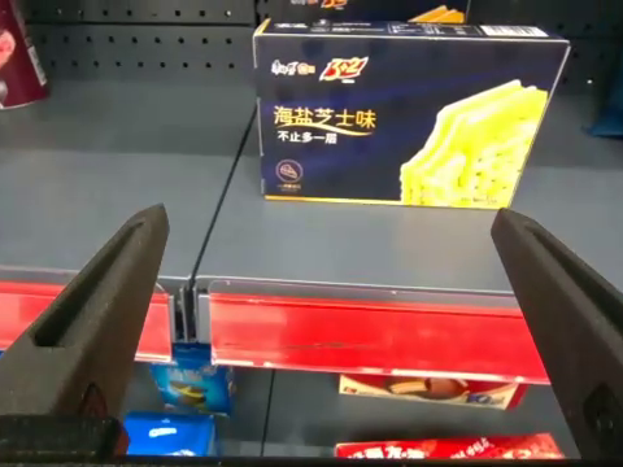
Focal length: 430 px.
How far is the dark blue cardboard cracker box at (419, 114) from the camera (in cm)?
25.6
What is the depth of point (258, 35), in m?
0.230
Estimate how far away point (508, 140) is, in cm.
26.1
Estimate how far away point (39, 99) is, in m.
0.415
